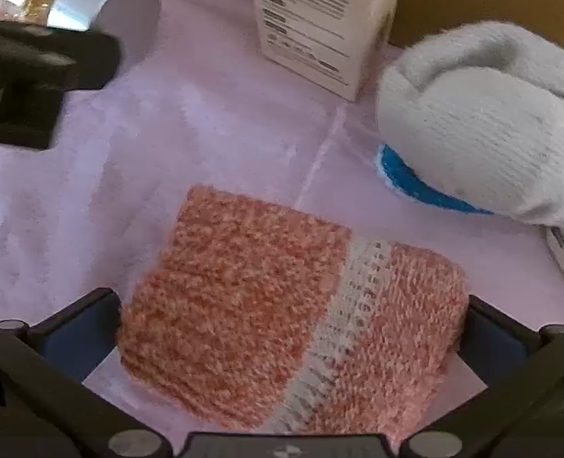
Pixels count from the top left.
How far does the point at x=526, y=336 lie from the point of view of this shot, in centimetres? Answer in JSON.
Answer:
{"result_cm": 9.5}
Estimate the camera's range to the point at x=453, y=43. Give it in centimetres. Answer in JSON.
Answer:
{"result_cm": 12.3}
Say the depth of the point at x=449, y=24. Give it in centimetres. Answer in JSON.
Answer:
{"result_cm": 15.6}
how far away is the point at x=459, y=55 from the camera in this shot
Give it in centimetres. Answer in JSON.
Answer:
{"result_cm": 12.3}
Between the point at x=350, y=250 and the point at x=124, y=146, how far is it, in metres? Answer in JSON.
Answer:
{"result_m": 0.095}
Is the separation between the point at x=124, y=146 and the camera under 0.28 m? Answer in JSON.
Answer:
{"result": true}
